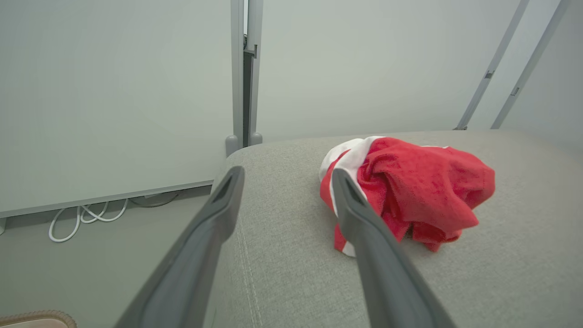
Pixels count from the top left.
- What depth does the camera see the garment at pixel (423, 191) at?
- 185 mm
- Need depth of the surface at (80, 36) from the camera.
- 428 mm
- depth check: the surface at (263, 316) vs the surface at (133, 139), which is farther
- the surface at (133, 139)
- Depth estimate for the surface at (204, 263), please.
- 65 mm
